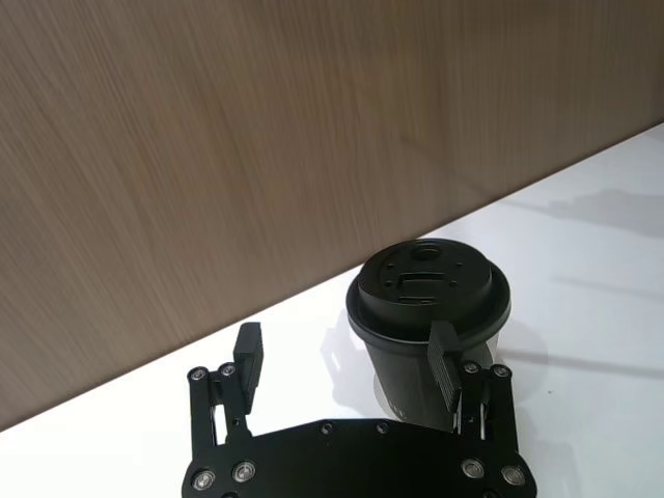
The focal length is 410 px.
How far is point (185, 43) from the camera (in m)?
0.278
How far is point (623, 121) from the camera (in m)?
0.523
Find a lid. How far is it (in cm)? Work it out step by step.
Location: (418, 282)
Opposite edges: (349, 292), (508, 294)
Size in pixels = sqrt((508 - 349)^2 + (294 - 292)^2) = 159 px
True size: about 8.2 cm
Depth = focal length * true size / size in pixels = 410 * 8.2 / 159 = 21.1 cm
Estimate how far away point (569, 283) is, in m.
0.335
